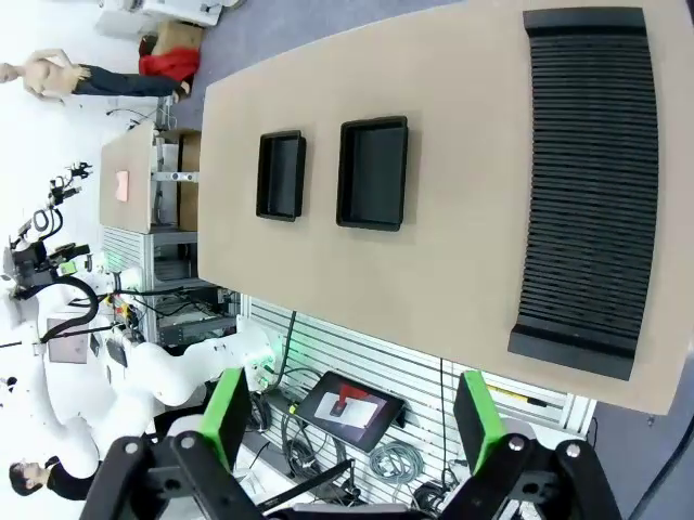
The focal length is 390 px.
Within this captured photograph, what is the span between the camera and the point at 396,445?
0.86m

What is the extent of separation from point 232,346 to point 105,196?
2.00m

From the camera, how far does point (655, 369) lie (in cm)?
39.8

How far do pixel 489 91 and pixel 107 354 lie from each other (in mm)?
2888

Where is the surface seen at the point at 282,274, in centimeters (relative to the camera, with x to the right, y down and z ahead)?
(-15.2, 1.0, 86.3)

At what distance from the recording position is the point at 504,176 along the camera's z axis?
52.3 centimetres

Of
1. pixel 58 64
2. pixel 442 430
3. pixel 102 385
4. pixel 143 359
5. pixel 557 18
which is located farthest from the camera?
pixel 102 385

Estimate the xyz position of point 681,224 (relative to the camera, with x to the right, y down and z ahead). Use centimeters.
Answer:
(41.8, -5.7, 36.5)

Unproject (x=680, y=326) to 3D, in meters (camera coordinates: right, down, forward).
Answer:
(0.428, 0.073, 0.374)

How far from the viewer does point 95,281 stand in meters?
1.73

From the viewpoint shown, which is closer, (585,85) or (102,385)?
(585,85)

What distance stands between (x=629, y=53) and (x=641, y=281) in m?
0.30

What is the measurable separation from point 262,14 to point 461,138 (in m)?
2.29

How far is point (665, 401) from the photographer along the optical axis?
15.24 inches

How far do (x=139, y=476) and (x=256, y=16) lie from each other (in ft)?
9.23

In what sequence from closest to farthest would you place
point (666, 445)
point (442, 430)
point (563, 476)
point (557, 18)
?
point (563, 476) < point (557, 18) < point (442, 430) < point (666, 445)

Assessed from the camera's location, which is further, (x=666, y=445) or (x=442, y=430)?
(x=666, y=445)

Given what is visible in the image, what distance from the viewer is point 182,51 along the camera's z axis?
260.0 cm

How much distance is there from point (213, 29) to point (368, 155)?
2.81m

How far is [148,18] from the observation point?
252.5 centimetres

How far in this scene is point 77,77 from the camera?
2.17m

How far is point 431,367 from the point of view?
0.80 metres

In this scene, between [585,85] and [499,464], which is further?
[585,85]
